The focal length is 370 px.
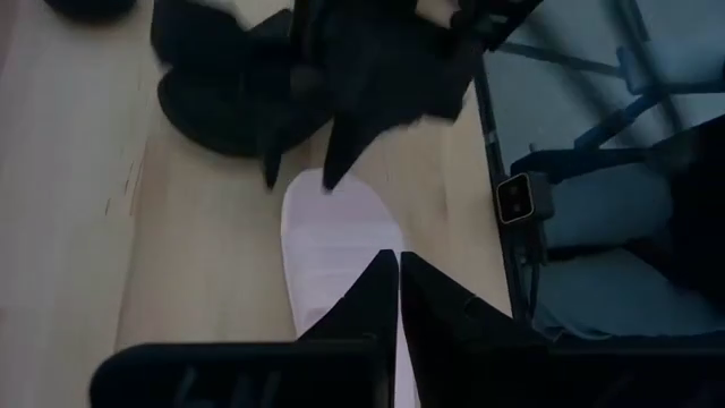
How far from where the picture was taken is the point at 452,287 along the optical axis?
3.18 inches

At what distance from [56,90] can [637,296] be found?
2.877 feet

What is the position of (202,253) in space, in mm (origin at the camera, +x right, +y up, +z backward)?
(-131, -37, -294)

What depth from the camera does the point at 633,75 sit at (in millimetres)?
625

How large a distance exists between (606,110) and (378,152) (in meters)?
1.728

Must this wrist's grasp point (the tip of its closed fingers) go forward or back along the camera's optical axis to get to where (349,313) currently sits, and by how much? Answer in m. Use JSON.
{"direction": "back", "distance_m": 0.042}

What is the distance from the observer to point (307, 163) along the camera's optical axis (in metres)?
0.347

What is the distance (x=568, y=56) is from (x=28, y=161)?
1.992 metres

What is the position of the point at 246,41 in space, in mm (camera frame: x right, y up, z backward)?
(-62, 86, -189)

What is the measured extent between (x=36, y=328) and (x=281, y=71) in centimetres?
24.2

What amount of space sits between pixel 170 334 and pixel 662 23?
271.4 centimetres

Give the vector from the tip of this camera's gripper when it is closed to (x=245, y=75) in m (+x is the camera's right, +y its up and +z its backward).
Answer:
(-0.073, 0.088, -0.082)

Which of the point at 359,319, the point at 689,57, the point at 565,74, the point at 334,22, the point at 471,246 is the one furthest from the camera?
the point at 565,74

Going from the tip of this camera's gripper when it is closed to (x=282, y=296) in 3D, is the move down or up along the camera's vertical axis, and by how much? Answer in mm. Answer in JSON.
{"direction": "down", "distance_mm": 54}

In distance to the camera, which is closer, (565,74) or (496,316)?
(496,316)

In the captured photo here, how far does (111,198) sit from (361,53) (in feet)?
0.781

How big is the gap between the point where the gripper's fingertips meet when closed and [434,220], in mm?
265

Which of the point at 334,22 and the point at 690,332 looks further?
the point at 690,332

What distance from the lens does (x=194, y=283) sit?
285 millimetres

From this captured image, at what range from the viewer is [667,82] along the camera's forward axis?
2.029 feet

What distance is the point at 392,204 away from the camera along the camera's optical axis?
14.15 inches

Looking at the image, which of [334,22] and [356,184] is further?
[356,184]

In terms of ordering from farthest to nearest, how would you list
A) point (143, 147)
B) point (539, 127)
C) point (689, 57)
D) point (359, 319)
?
point (539, 127), point (689, 57), point (143, 147), point (359, 319)

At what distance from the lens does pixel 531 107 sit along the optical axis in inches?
59.82

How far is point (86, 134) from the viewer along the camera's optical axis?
29.8 centimetres

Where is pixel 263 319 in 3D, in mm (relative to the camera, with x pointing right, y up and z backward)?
(-81, -89, -291)

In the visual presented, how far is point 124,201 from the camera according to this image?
0.950ft
